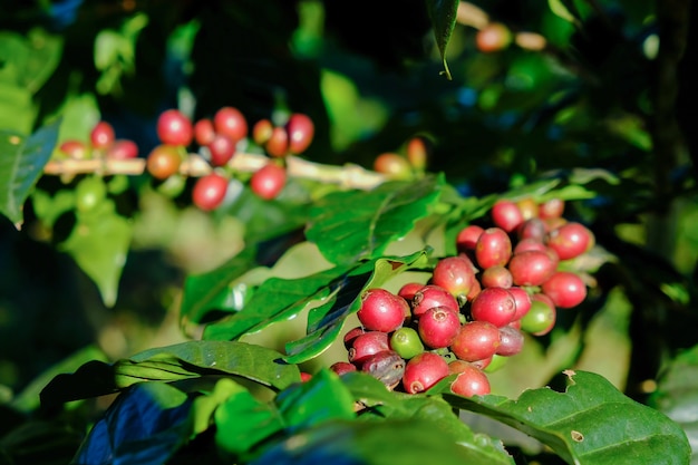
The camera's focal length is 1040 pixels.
- How far into the scene is the cluster of coffee cherries at x=474, y=301, counting from the camera, in cm? Round it. Digits only.
= 33
- The cluster of coffee cherries at x=474, y=301 — how long is it, in cm? Round it. Digits only.
= 9
- Where along the depth axis is the red coffee cherry at x=476, y=341, counting from the camera, in cm? Round it. Digits only.
= 32
- 3 cm of clearance, enough for the red coffee cherry at x=476, y=341? Return a boolean.
= true
